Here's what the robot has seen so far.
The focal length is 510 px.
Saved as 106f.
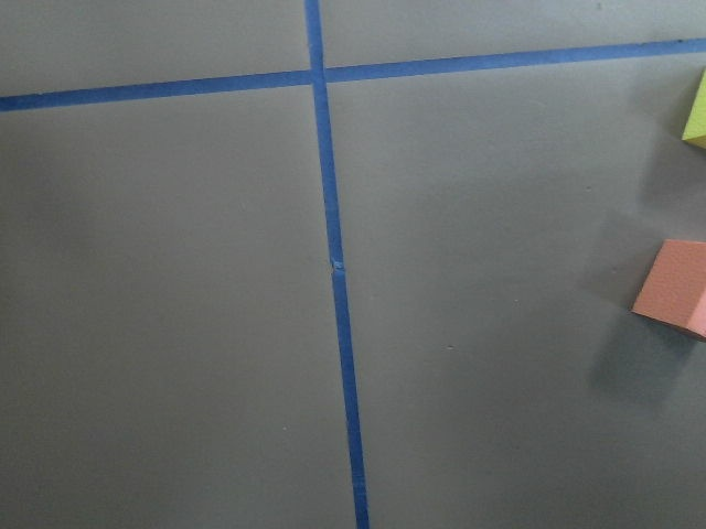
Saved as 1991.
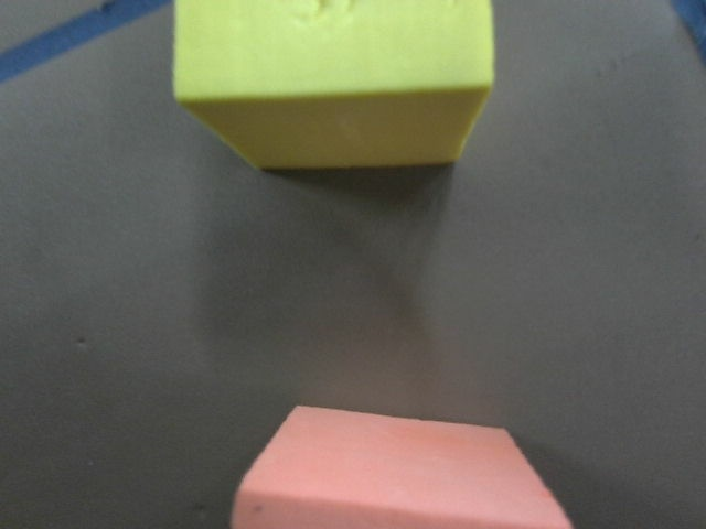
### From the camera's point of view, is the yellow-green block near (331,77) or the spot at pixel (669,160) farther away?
The spot at pixel (669,160).

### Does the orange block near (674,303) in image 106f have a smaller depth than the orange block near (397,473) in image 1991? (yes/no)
No.

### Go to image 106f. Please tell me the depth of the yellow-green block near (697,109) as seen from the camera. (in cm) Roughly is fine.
37 cm.

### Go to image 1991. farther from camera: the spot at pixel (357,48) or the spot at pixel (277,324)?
The spot at pixel (277,324).

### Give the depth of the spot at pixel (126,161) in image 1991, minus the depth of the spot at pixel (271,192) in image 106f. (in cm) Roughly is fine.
-20 cm.

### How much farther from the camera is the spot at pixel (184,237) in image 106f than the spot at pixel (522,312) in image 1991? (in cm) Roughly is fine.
22 cm.

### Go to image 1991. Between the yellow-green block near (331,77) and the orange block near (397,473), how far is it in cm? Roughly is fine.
8 cm.

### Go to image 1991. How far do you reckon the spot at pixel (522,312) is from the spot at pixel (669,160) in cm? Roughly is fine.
6 cm.

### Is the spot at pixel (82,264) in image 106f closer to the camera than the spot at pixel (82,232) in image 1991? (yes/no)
No.

